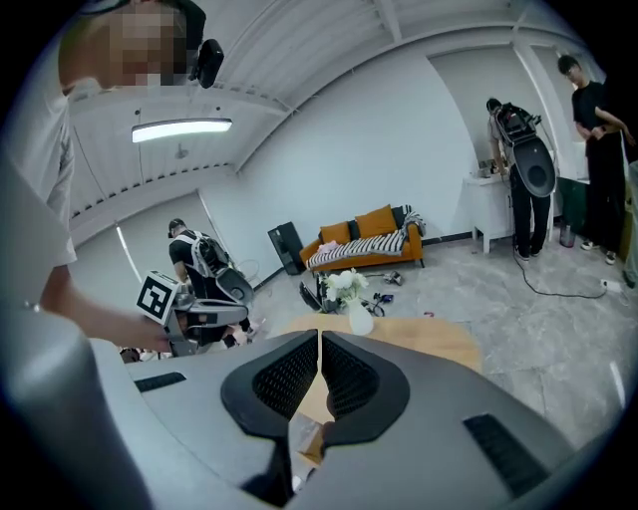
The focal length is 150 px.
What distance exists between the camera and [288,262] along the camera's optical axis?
9.681 feet

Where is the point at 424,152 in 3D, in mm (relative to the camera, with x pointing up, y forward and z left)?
(1273, 1383, -1231)

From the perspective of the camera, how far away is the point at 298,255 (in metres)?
2.926

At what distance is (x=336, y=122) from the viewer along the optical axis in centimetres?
166.6

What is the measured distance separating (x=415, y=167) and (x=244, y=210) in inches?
127.13

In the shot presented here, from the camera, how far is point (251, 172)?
2777 millimetres

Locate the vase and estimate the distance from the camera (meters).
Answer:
(361, 320), 0.583 meters

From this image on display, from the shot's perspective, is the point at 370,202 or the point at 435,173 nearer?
the point at 435,173

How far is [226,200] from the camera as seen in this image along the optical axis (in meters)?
2.754

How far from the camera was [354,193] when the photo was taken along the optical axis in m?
2.069

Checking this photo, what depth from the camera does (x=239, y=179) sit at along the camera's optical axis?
2932 mm

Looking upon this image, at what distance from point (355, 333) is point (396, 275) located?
3.595 ft

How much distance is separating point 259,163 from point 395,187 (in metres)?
2.532

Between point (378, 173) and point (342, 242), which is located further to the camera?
point (342, 242)

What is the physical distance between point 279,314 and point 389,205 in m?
2.071

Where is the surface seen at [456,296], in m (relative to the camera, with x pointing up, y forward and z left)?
(-0.309, 0.979, -1.105)

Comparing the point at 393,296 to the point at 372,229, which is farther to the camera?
the point at 372,229

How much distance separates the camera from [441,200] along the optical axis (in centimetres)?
153.8
